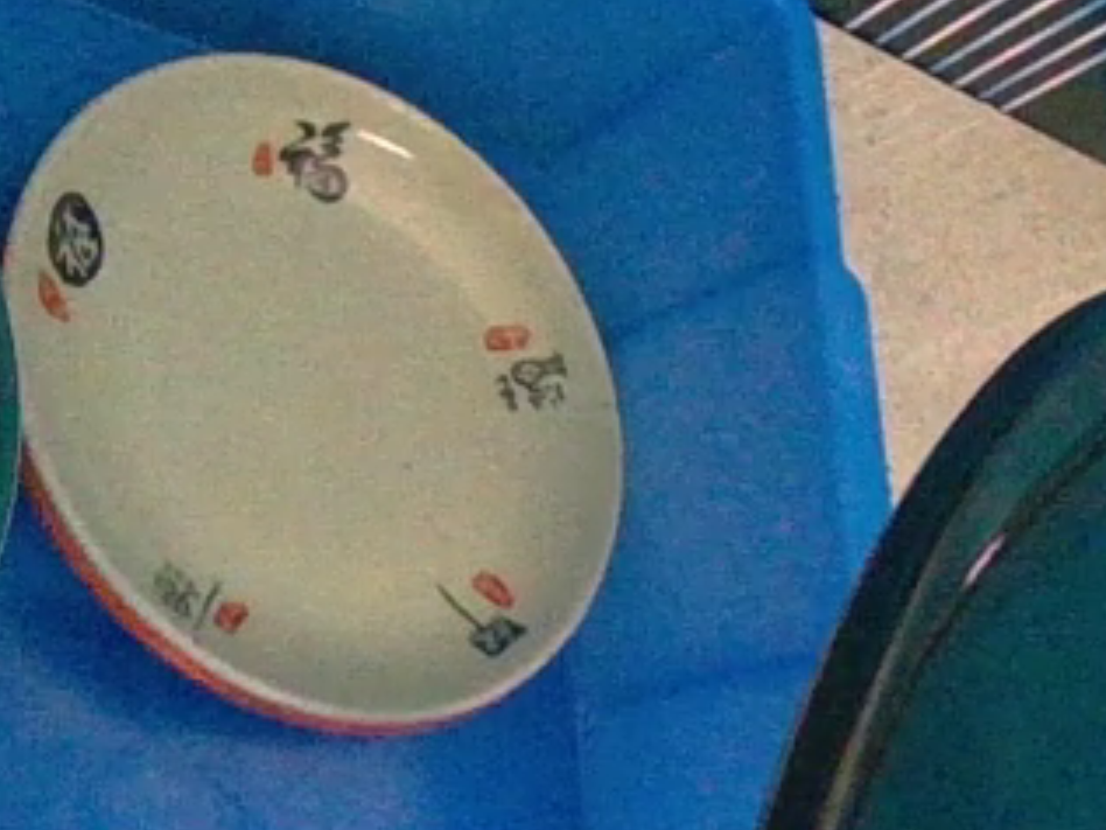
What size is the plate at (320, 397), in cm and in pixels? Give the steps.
Physical size ~ 15.1 cm
Opposite edges: (275, 59), (359, 729)
Size in pixels = sqrt((359 - 275)**2 + (729 - 59)**2) = 675 px
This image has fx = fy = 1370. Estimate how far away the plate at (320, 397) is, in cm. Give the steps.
Depth = focal length * physical size / size in pixels = 1370 * 15.1 / 675 = 30.6 cm
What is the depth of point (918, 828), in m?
0.13
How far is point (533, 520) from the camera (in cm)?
33.9
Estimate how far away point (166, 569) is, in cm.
27.1
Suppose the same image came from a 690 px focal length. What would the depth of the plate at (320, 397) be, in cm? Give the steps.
Depth = focal length * physical size / size in pixels = 690 * 15.1 / 675 = 15.4 cm
